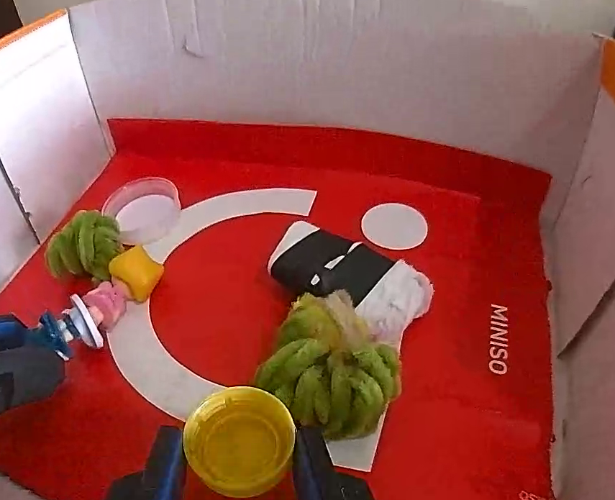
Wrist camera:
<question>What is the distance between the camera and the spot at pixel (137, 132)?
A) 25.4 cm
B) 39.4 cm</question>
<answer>A) 25.4 cm</answer>
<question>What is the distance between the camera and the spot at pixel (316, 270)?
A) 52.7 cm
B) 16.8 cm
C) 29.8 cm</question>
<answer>B) 16.8 cm</answer>
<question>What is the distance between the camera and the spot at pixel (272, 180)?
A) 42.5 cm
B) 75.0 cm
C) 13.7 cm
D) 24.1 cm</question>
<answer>D) 24.1 cm</answer>
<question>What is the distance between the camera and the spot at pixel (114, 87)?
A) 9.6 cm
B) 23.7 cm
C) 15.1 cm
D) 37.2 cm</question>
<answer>B) 23.7 cm</answer>
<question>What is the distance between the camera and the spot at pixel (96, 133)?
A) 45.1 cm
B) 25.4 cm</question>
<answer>B) 25.4 cm</answer>
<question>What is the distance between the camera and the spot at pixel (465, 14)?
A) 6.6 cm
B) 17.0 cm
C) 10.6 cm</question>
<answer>B) 17.0 cm</answer>
